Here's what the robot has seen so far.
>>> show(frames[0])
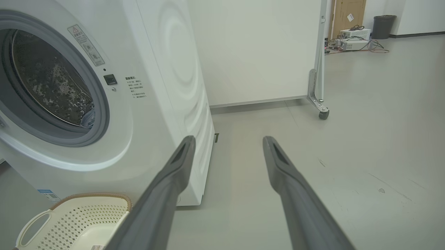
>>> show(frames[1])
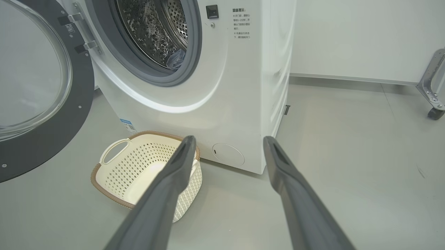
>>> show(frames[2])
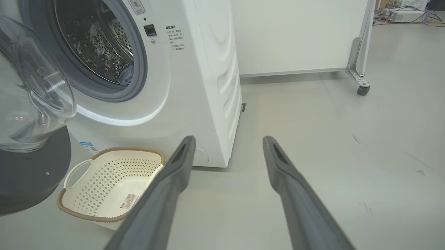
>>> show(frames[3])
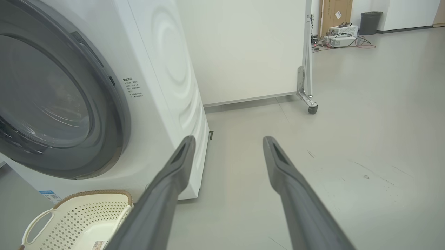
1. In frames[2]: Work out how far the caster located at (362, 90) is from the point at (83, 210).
About 1299 millimeters.
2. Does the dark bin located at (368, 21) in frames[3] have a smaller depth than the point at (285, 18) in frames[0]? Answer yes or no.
No.
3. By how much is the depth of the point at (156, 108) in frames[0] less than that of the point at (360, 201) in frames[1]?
76 millimeters.
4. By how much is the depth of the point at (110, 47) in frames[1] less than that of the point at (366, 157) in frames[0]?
180 millimeters.
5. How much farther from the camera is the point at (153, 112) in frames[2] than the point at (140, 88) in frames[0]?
157 millimeters.
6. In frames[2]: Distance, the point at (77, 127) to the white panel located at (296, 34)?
About 1096 millimeters.
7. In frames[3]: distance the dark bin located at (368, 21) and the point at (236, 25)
About 2882 millimeters.
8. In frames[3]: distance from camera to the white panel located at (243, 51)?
About 1009 millimeters.
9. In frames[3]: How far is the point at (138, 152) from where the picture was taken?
About 508 millimeters.
